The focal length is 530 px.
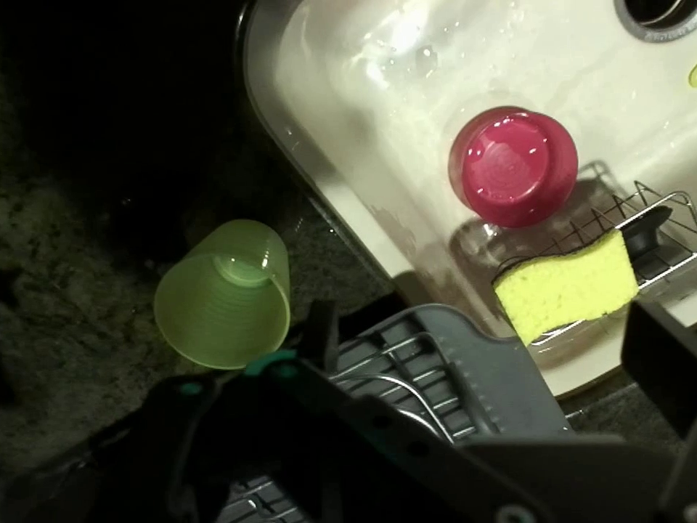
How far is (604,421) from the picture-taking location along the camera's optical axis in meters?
0.449

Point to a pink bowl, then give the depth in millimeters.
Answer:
(512, 168), 569 millimeters

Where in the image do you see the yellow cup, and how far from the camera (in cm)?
(229,304), 31.6 cm

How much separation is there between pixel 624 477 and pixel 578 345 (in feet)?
1.412

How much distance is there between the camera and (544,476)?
85 mm

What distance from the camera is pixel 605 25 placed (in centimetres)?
52.5

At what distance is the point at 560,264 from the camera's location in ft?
1.455

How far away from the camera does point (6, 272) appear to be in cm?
39.0

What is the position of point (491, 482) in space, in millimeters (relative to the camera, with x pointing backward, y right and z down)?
(-74, 20, 31)

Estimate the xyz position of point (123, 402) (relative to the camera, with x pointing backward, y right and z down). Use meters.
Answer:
(-0.439, -0.180, 0.114)

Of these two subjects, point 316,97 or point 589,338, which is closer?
point 316,97

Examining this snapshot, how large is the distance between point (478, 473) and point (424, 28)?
0.515 m

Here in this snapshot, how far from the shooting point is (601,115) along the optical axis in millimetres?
557

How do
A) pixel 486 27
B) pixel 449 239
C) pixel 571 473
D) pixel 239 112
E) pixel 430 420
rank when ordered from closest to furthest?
pixel 571 473 → pixel 239 112 → pixel 430 420 → pixel 486 27 → pixel 449 239

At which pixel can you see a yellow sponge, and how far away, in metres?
(565, 286), 0.451 metres

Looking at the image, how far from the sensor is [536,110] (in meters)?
0.554

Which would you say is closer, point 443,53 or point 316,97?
point 316,97

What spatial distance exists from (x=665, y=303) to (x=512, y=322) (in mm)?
136

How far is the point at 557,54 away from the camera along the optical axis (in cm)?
53.3

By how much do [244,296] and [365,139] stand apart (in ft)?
0.876
